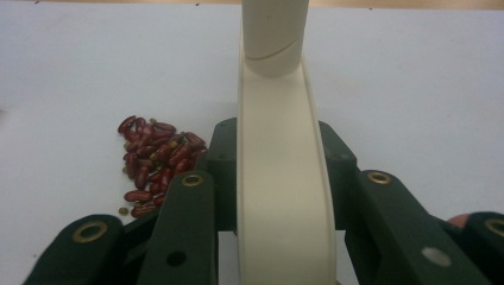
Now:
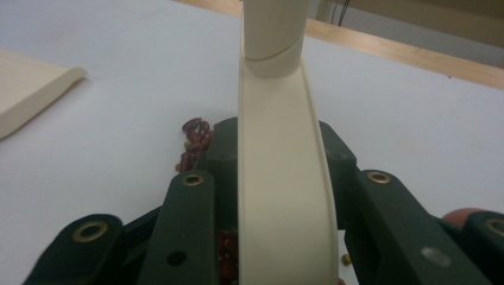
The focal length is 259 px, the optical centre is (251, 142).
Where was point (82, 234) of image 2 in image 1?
on the gripper
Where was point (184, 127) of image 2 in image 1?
[120, 129]
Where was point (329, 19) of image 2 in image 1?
out of view
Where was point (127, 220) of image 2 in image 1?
hidden
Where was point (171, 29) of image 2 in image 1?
[83, 33]
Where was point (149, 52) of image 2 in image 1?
[64, 64]
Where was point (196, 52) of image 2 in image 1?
[116, 51]
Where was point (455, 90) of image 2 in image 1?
[377, 20]
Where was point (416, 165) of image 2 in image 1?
[354, 99]
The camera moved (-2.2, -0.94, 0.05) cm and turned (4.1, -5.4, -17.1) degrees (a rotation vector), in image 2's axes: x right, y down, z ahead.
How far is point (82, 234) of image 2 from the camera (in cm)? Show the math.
In image 1: it moves with the camera, so can't triangulate
Depth: about 5.8 cm
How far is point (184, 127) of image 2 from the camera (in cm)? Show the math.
In image 1: (120, 129)
Lens distortion: small
With the camera's turn undone = (120, 129) rotated by (-4.1, 5.4, 17.1) degrees = (156, 115)
Disparity in x = 156 - 184 = -28 px
Pixels from centre = 156 - 251 = -95 px
Depth = (focal length * move right - pixels from centre * move ahead) / disparity = (259 * (-2.2) - (-95) * 0.05) / (-28) = (-569.8 - (-4.75)) / (-28) = -565.05 / (-28) = 20.2 cm
